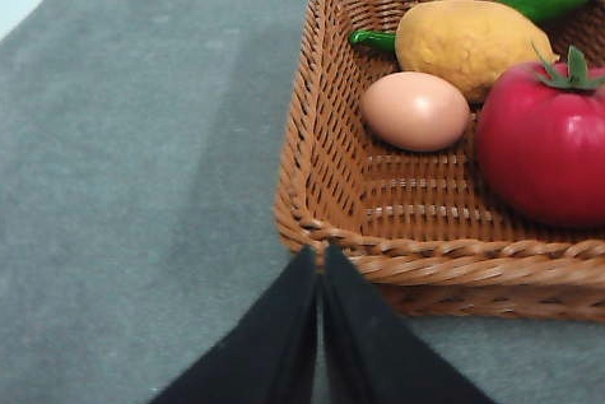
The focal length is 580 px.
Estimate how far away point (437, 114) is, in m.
0.306
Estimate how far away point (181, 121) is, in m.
0.387
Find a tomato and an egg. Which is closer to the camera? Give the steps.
Tomato: pixel (576, 142), depth ≈ 23.5 cm
Egg: pixel (414, 108), depth ≈ 30.7 cm
Compare the depths: 23.5 < 30.7
Closer: tomato
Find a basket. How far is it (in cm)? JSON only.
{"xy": [336, 200], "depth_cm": 26.8}
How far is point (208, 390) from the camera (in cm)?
7.3
